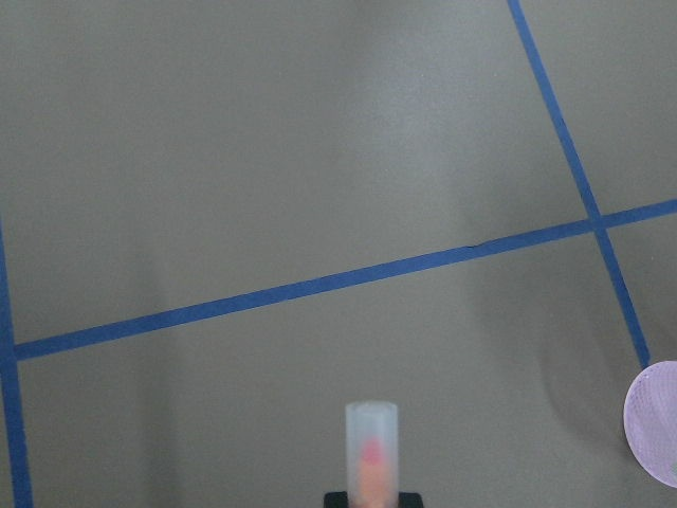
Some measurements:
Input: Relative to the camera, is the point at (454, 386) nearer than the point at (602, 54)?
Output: Yes.
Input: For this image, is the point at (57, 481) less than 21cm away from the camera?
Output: No.
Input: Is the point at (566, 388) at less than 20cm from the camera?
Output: No.
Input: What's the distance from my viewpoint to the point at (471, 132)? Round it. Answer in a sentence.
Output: The photo places the point at (471, 132) at a depth of 36cm.
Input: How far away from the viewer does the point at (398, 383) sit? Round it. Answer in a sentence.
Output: The z-distance from the camera to the point at (398, 383) is 32cm.
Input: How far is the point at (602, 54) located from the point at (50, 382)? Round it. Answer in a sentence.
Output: distance from the point at (602, 54) to the point at (50, 382) is roughly 46cm
